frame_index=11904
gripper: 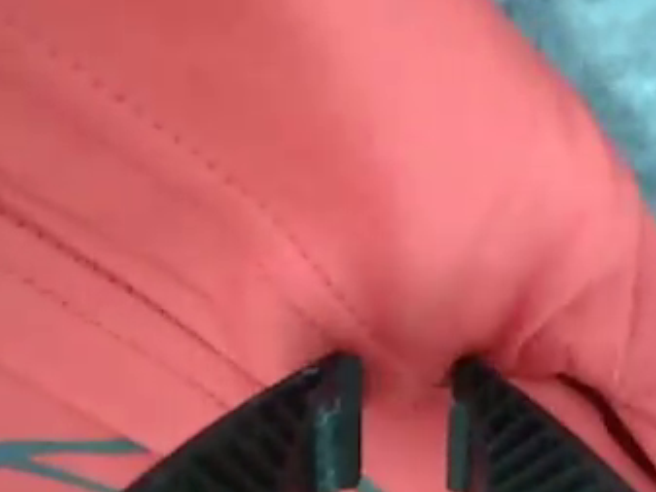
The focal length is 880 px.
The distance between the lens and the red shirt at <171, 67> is 4 inches.
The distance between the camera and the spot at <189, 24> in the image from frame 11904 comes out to 4 inches.
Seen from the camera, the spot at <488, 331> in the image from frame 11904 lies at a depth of 5 inches.
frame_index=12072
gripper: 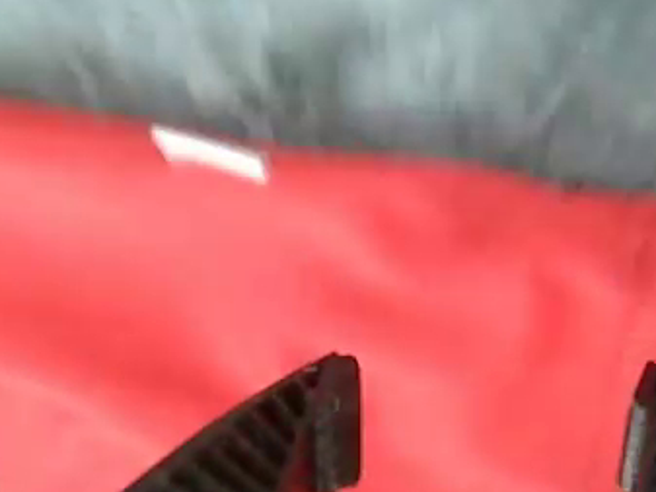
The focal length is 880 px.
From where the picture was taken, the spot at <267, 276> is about 6 inches away.
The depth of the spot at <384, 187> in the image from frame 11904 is 4 inches.
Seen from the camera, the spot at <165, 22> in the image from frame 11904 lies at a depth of 4 inches.
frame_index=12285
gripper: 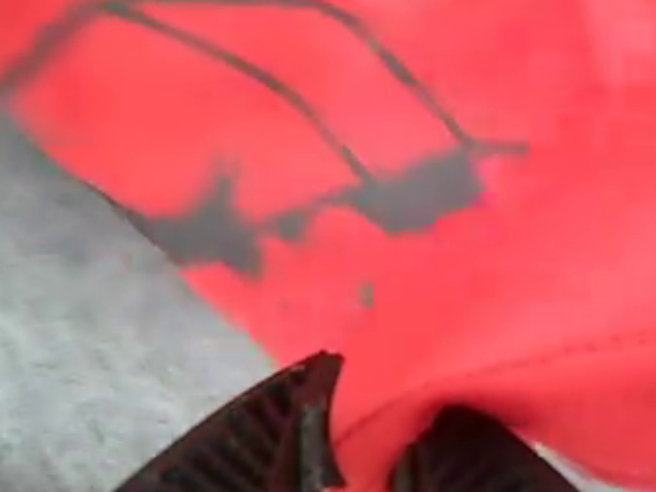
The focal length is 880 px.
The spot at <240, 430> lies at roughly 4 inches from the camera.
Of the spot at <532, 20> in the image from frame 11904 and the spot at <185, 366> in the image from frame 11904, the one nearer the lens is the spot at <532, 20> in the image from frame 11904.
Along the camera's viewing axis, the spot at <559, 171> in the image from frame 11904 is 4 inches out.
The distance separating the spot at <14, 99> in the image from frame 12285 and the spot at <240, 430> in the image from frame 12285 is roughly 4 inches.
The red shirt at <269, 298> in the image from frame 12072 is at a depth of 6 inches.
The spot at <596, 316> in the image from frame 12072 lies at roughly 6 inches from the camera.
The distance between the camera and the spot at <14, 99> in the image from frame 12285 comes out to 8 inches.
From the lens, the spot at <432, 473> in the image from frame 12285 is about 4 inches away.
